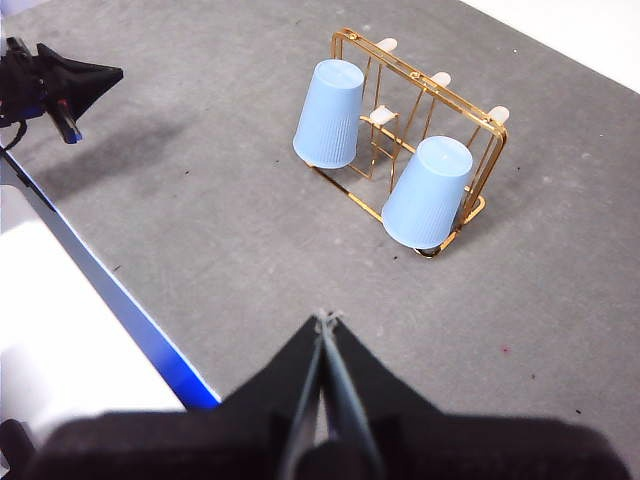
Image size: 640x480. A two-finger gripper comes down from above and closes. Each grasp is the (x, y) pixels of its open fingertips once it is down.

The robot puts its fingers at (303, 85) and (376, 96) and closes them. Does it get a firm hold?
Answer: Yes

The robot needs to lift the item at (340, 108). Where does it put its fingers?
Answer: [[298, 107], [371, 87]]

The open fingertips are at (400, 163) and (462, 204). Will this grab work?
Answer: Yes

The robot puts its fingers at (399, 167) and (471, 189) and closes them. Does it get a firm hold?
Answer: Yes

